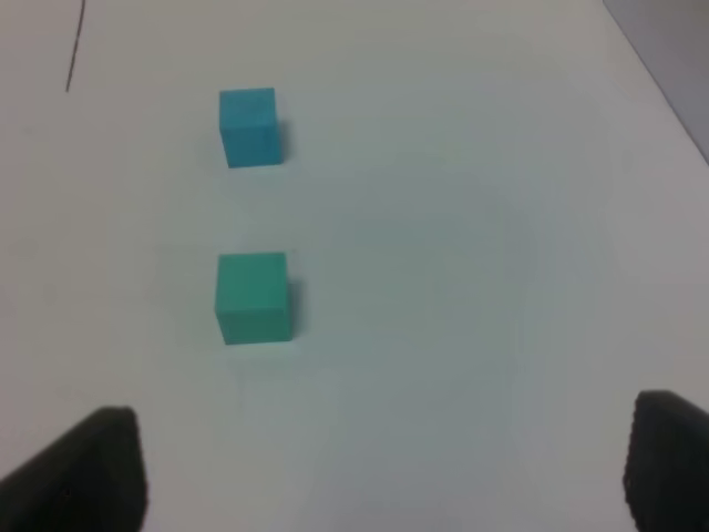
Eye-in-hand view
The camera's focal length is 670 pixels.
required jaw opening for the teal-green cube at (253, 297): 4 cm
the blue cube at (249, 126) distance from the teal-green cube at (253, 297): 15 cm
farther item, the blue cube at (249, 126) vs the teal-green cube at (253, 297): The blue cube
